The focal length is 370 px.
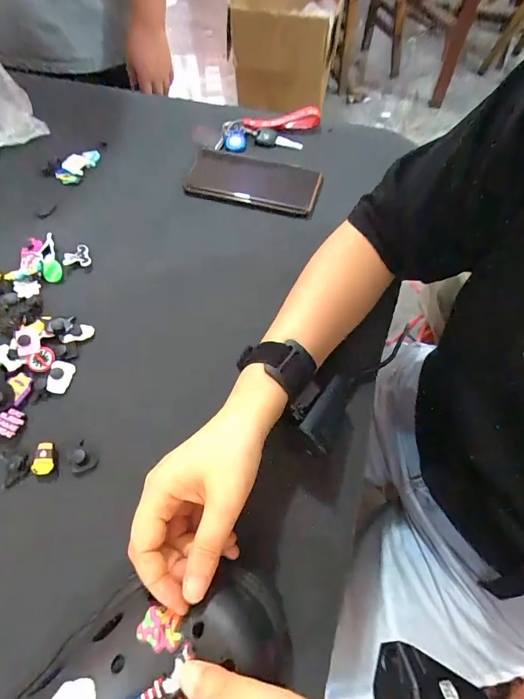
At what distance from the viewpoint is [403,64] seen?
2.089m

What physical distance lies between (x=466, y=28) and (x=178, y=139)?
172.5 cm

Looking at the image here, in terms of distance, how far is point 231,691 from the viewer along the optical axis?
180mm

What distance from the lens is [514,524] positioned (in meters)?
0.367

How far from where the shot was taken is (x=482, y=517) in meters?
0.382

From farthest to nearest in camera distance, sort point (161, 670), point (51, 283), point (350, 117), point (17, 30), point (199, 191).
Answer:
1. point (350, 117)
2. point (17, 30)
3. point (199, 191)
4. point (51, 283)
5. point (161, 670)

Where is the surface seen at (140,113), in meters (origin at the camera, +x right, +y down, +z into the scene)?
(-0.192, -0.373, 0.588)

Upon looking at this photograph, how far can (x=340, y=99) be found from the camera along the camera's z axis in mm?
2058

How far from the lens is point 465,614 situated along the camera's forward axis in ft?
1.322

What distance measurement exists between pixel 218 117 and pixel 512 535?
0.659 meters

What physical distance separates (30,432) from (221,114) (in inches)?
20.19

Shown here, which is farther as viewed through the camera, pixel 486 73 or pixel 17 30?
pixel 486 73

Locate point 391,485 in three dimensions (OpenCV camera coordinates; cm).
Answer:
(16.9, 17.8, 48.7)

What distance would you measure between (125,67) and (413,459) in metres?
0.896

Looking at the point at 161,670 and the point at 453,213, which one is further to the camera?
the point at 453,213

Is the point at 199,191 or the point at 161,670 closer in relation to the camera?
the point at 161,670

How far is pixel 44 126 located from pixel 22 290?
26.3 centimetres

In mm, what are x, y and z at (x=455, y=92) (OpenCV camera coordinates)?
(937, -1240, 1799)

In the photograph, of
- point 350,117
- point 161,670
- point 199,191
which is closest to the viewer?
point 161,670

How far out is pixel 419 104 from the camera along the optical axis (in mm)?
1906

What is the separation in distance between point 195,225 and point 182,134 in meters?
0.189

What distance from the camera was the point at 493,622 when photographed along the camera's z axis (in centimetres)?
39.1

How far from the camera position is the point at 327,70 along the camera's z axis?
1.851 m
